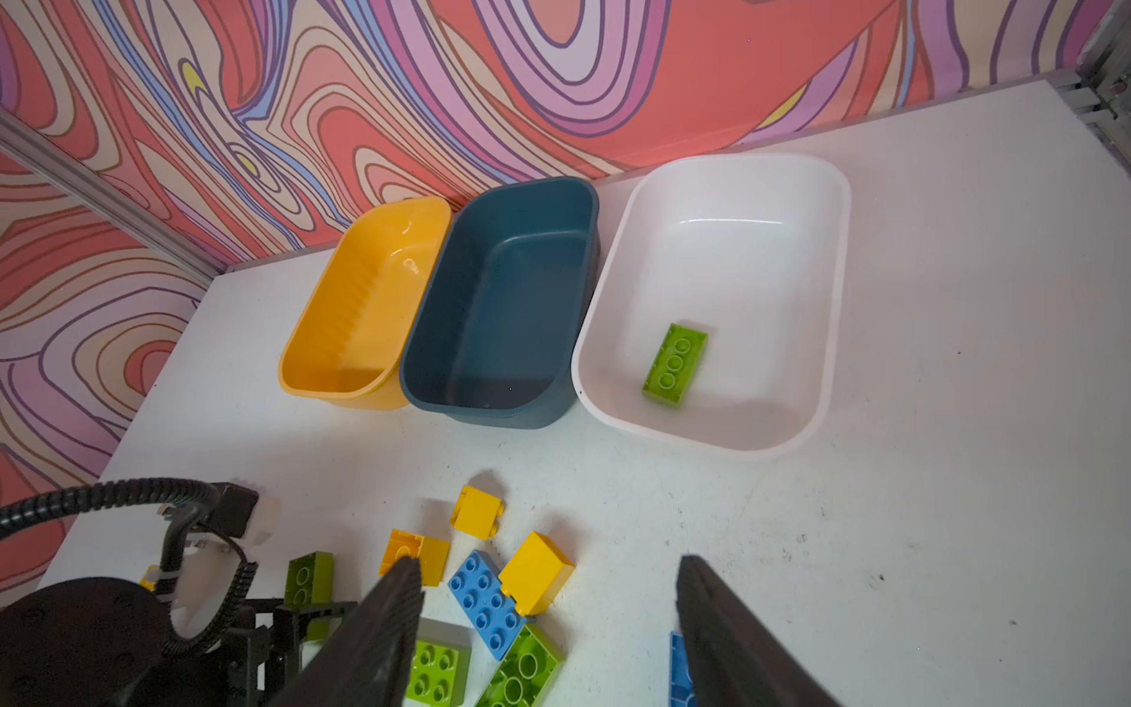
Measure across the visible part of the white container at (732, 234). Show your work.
True size ≈ 23.5 cm
Edge pixels: (686, 445), (751, 154)
Size in the image = √((751 - 686)² + (445 - 154)²) = 298 px
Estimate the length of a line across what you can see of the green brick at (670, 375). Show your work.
True size ≈ 6.5 cm
Edge pixels: (659, 401), (690, 329)
Size in the image = √((690 - 659)² + (401 - 329)²) = 78 px
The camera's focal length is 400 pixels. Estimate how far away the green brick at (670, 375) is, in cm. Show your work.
Distance from the camera = focal length · true size / size in the image = 400 · 6.5 / 78 = 33.3 cm
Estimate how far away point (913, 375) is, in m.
0.278
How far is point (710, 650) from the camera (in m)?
0.078
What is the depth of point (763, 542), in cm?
26.3
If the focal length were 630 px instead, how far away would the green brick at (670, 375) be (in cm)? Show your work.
Distance from the camera = focal length · true size / size in the image = 630 · 6.5 / 78 = 52.5 cm
